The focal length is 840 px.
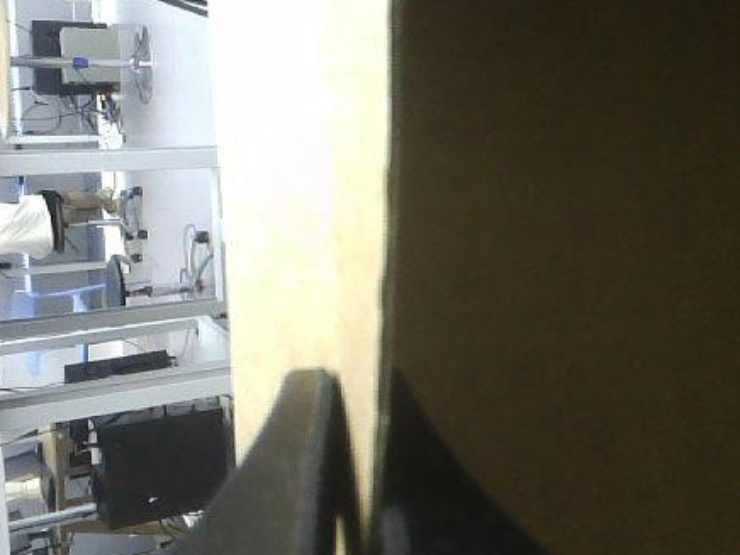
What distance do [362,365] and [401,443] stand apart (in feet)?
0.04

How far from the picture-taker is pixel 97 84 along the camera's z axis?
4723 mm

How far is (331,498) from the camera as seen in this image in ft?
0.31

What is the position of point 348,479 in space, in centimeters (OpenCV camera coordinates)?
(-0.2, 2.3, 9.8)

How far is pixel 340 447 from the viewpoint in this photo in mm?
102

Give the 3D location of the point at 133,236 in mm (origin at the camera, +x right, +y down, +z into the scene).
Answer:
(-1371, -236, 4816)

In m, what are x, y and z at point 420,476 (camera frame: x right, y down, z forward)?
(0.005, 0.020, 0.089)

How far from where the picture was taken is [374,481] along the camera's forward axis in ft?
0.30

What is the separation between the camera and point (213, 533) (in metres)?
0.08

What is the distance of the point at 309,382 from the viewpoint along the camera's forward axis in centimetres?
11.2

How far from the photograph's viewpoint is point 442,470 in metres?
0.09

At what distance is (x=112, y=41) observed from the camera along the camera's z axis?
467.3cm

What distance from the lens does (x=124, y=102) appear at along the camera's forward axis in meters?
4.86

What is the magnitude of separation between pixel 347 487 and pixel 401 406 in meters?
0.01
